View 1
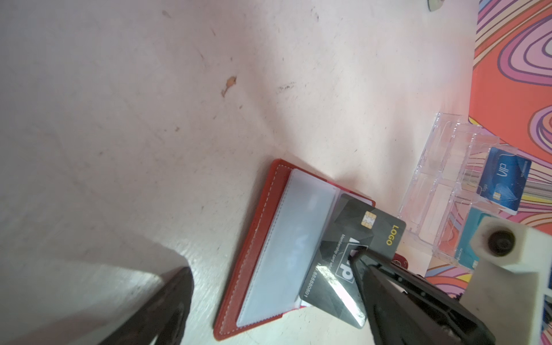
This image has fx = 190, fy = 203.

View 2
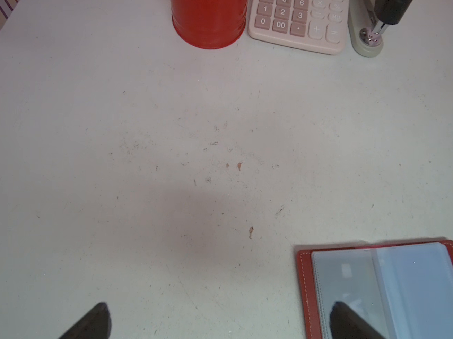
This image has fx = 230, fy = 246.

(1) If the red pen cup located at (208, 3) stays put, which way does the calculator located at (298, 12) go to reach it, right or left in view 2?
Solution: left
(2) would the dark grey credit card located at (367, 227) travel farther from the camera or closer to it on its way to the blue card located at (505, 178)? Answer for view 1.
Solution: farther
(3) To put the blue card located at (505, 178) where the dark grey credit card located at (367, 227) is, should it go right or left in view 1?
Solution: left
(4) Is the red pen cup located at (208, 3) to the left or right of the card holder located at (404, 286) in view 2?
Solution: left
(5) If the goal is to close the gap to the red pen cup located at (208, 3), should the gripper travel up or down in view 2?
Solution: up
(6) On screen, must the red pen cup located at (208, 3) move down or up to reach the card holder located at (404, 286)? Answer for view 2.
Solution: down
